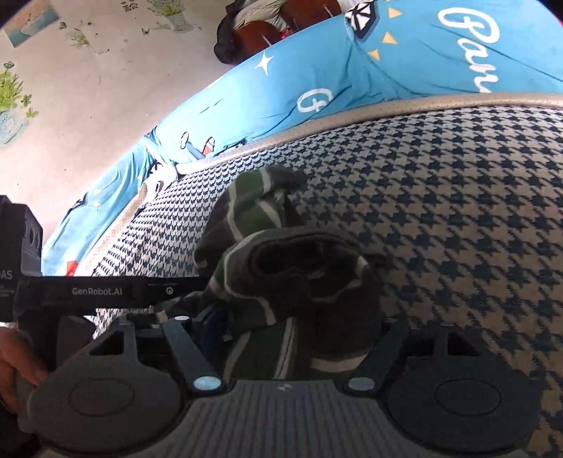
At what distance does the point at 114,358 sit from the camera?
0.058 meters

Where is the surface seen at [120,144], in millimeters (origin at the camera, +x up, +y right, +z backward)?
(482, -787, -1021)

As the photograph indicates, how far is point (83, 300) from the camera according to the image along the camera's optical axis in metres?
0.121

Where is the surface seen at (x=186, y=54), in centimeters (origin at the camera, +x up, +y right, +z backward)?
(118.5, -60.9, -123.9)

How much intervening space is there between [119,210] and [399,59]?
30.51 inches

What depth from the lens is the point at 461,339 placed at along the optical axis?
6.8cm

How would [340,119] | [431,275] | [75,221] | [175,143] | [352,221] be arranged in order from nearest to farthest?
1. [431,275]
2. [352,221]
3. [340,119]
4. [75,221]
5. [175,143]

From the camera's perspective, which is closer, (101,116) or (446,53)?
(446,53)

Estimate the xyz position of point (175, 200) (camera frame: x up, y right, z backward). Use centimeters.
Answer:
(9.9, -24.5, -55.6)

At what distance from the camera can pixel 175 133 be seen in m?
0.670

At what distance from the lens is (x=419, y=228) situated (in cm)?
18.5

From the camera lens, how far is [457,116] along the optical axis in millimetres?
240

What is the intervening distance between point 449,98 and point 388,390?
1.229 ft

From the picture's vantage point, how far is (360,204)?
0.784 ft

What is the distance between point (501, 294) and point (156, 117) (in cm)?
149.3

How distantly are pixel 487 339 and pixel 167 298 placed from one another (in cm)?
20.0

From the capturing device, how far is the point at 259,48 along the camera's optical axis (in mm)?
1344

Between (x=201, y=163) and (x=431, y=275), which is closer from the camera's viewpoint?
(x=431, y=275)

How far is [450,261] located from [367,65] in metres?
0.321

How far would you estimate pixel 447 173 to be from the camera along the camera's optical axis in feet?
0.656

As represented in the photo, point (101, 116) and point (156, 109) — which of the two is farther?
point (156, 109)

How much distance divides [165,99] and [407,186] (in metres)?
1.440

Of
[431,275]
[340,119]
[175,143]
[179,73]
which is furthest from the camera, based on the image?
[179,73]
